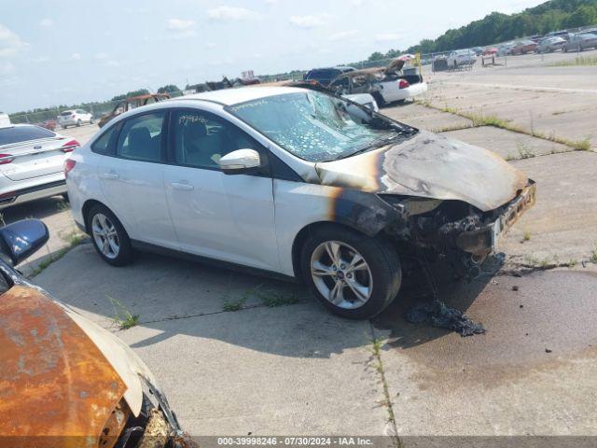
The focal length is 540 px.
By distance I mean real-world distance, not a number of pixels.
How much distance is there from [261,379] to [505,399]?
1502 mm

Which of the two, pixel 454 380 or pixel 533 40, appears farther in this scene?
pixel 533 40

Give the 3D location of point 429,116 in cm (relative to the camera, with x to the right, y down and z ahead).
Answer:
(384, -316, 1572)

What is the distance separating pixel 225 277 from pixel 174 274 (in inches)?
24.2

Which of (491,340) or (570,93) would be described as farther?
(570,93)

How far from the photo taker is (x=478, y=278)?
4480 mm

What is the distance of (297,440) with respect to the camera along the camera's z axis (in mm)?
2941

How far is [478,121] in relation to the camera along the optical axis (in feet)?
39.6

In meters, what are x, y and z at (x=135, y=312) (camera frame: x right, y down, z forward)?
(-1.47, 0.79, 4.83)

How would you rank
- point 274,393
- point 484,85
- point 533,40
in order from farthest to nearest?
point 533,40, point 484,85, point 274,393

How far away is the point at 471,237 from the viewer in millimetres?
3645

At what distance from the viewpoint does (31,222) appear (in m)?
3.41

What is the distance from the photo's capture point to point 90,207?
5.96 meters

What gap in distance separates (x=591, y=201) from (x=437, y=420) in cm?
396

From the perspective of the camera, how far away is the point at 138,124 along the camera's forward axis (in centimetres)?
539

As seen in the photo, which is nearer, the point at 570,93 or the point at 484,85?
the point at 570,93

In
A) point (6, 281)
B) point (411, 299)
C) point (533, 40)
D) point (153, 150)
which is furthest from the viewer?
point (533, 40)

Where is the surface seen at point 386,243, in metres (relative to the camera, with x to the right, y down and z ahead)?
(0.63, 0.14, 3.82)

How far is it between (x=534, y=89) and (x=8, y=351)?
19.0 metres

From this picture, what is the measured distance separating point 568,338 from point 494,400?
0.85 meters

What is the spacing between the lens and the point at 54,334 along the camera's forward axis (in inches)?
89.1

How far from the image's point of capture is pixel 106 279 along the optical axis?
5.70 metres

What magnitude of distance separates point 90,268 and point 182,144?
2.17 meters
